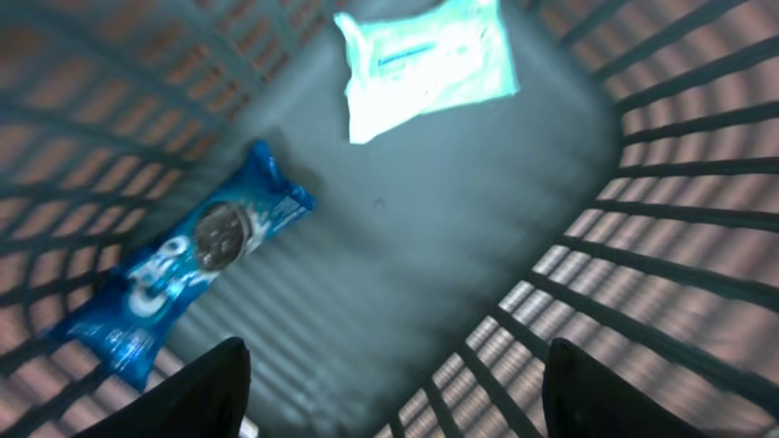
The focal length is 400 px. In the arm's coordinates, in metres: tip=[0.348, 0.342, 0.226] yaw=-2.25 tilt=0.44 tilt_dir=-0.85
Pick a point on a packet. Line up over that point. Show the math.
Packet: at (119, 324)
Where the gripper would land: (367, 259)
Offset right in the picture ~ -0.153 m
Offset up in the picture ~ -0.035 m
Picture right, in the arm's axes = (cos(yaw), sin(yaw)) = (cos(-2.25), sin(-2.25)) = (-0.628, -0.778)
Picture up, in the arm's axes = (-sin(yaw), cos(yaw)) = (0.778, -0.628)
Move = offset right * picture right + offset up * picture up = -0.153 * (-0.628, -0.778) + (-0.035) * (0.778, -0.628) = (0.069, 0.141) m
New position = tip + move = (0.348, 0.342) + (0.069, 0.141) = (0.417, 0.483) m
Length of the move = sqrt(0.069**2 + 0.141**2) = 0.157 m
Lined up before the move (within 0.02 m)? 0.157 >= 0.02, so no
